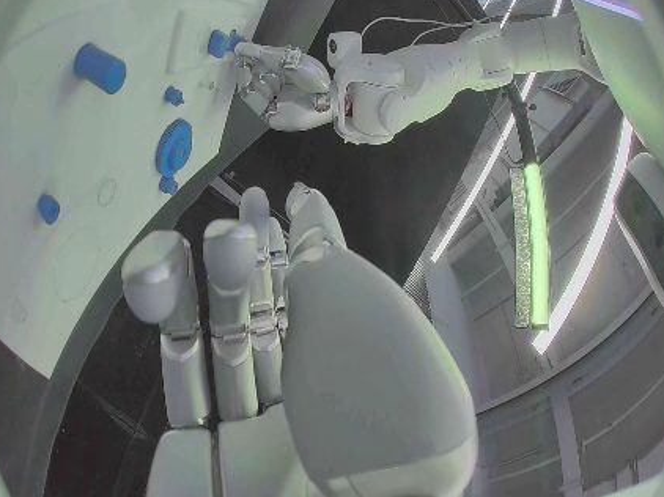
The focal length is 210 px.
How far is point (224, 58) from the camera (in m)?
0.20
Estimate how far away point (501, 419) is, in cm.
123.6
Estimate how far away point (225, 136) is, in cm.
37.5
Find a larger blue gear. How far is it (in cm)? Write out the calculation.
Location: (173, 151)
Edge pixels: (173, 121), (173, 175)
Size in pixels = 175 - 121 = 54 px
True size: about 5.5 cm
Depth = focal length * true size / size in pixels = 210 * 5.5 / 54 = 21.4 cm
